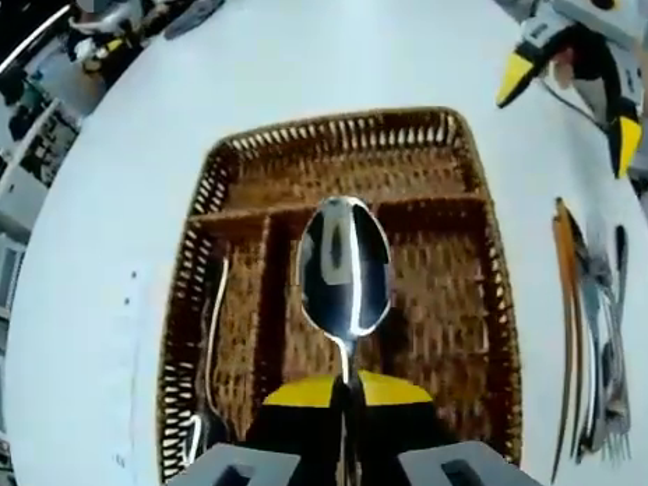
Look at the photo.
Quick check: how far is the spot at (192, 404) from the shiny steel spoon at (344, 268)?
(A) 18.8 cm (B) 30.3 cm
(A)
Is it the round white table at (274, 59) or the spot at (192, 404) that's closer to the camera?
(A) the spot at (192, 404) (B) the round white table at (274, 59)
(A)
Can you see whether the shiny steel spoon at (344, 268) or the spot at (185, 386) is farther from the camera?
(A) the shiny steel spoon at (344, 268) (B) the spot at (185, 386)
(B)
Distance from the spot at (327, 32) to the round white table at (274, 59)?
(A) 3.5 cm (B) 10.9 cm (C) 5.1 cm (D) 7.4 cm
(B)
Need depth of the spot at (124, 189) from the camera.
(A) 37.5 cm (B) 63.2 cm
(A)
